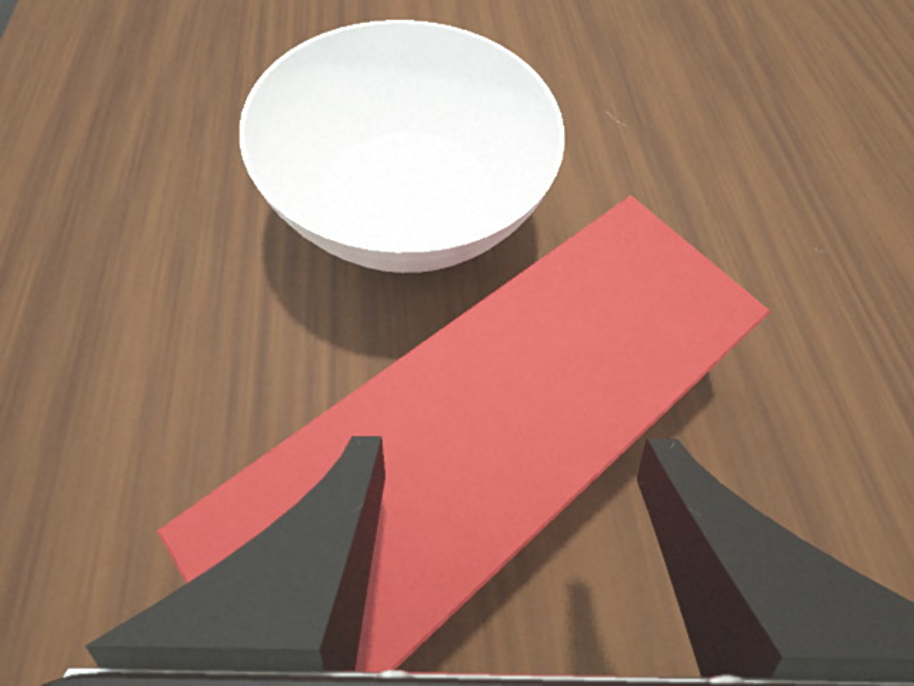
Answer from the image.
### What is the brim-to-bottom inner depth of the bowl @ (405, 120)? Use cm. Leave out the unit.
3.6

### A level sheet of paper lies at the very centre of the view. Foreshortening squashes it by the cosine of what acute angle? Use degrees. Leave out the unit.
26

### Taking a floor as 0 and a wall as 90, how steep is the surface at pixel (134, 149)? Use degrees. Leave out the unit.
0

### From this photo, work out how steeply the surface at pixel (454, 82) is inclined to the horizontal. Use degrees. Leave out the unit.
63

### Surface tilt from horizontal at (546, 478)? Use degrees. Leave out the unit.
0

